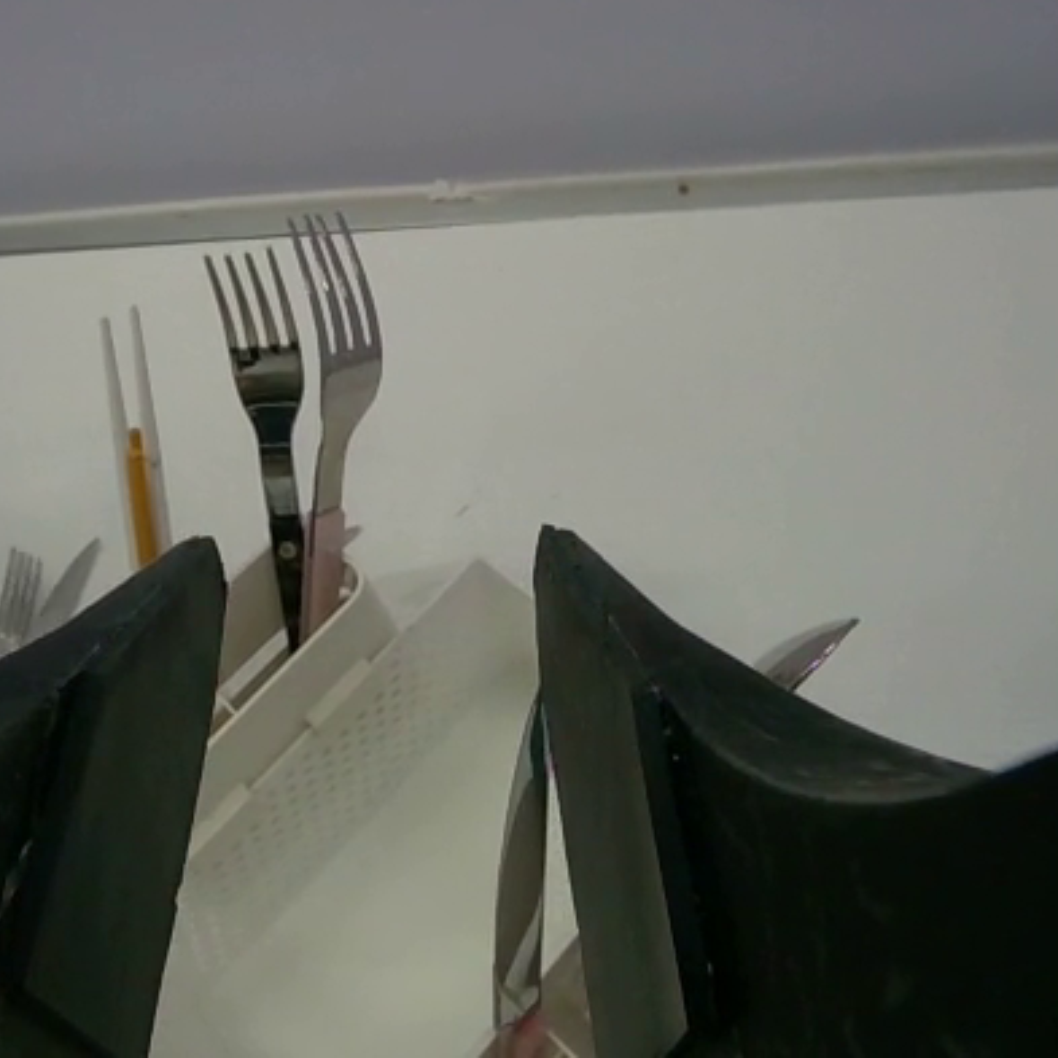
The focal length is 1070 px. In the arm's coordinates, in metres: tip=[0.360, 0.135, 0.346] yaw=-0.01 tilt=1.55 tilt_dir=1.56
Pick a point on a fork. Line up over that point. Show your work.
Fork: at (262, 351)
Where the gripper would land: (619, 988)
Error right in the image: about -0.075 m
Error up in the image: about 0.157 m
Image right, in the arm's axes = (cos(yaw), sin(yaw)) = (cos(-0.01), sin(-0.01)) = (1.000, -0.010)
Image up, in the arm's axes = (-sin(yaw), cos(yaw)) = (0.010, 1.000)
Move = error right * image right + error up * image up = -0.075 * (1.000, -0.010) + 0.157 * (0.010, 1.000) = (-0.073, 0.158) m
Target = tip + move = (0.360, 0.135) + (-0.073, 0.158) = (0.287, 0.293) m
Length of the move = sqrt((-0.073)^2 + 0.158^2) = 0.174 m
Lined up to begin with (within 0.02 m)? 0.174 >= 0.02, so no
